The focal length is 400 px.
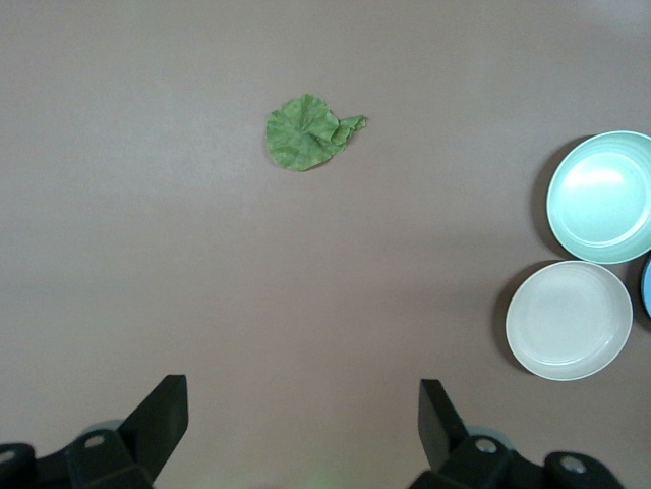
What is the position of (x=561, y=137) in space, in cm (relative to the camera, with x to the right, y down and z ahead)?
(35.6, -17.0, 59.7)

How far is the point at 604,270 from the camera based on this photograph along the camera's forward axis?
0.606 meters

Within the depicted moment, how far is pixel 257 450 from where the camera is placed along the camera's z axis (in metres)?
0.685

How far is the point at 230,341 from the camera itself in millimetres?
655

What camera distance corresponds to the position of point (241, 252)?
631 mm

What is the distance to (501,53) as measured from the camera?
22.83 inches

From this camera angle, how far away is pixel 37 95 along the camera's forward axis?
59.9 centimetres

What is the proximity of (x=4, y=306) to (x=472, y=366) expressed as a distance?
787mm

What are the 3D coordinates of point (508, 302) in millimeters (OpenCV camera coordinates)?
(292, 86, 638)

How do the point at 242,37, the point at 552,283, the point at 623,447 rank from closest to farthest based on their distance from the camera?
the point at 242,37 → the point at 552,283 → the point at 623,447

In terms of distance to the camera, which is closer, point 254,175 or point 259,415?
point 254,175

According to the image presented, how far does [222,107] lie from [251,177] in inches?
4.48

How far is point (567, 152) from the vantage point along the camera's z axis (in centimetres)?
60.0

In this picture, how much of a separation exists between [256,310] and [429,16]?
20.44 inches

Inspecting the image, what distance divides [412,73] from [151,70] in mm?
394

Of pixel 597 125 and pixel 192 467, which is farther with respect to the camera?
pixel 192 467

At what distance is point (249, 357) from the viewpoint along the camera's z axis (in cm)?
65.9
